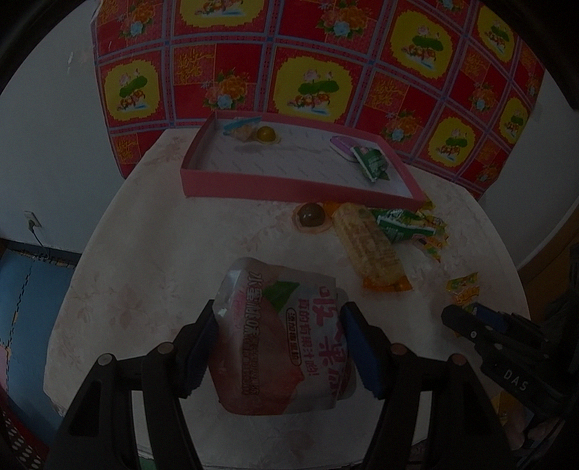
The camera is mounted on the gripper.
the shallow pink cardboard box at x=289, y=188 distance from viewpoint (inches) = 8
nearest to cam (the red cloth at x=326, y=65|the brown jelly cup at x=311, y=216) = brown jelly cup
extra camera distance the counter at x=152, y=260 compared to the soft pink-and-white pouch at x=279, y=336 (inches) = 3
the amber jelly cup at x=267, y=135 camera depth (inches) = 11
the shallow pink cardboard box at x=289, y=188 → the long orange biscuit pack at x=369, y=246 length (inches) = 4
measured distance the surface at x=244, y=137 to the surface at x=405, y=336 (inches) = 12
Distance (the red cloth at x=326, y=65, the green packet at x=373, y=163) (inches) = 6
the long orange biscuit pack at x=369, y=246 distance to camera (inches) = 7
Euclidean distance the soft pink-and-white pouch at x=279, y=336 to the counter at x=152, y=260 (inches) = 5
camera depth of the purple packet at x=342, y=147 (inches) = 12
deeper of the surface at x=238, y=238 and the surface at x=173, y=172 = surface at x=173, y=172
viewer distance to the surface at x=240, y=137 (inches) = 11
